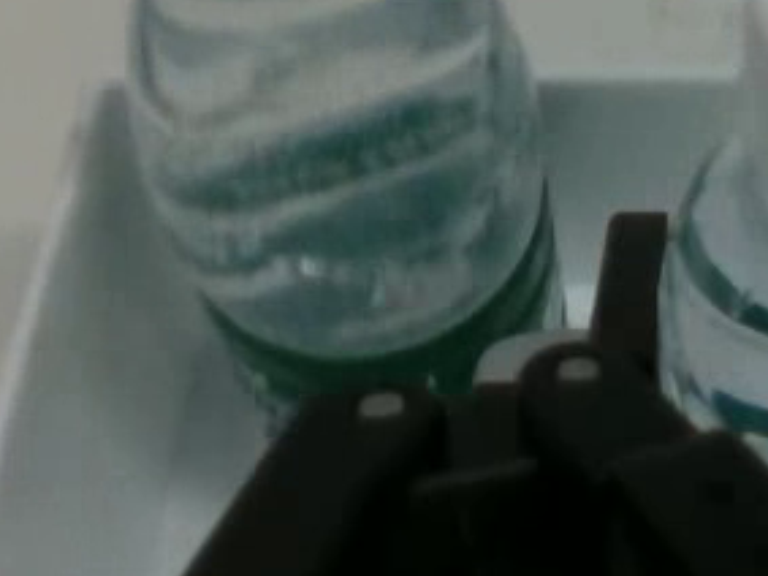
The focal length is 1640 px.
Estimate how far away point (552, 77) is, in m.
0.300
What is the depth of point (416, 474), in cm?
13.7
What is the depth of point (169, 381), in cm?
34.5
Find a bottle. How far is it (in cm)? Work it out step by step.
Location: (335, 96)
Edges: (132, 71), (500, 4)
Size in the image = √((500 − 132)² + (71 − 4)²) = 374 px
True size ≈ 5.1 cm
Depth = focal length × true size / size in the image = 1640 × 5.1 / 374 = 22.4 cm
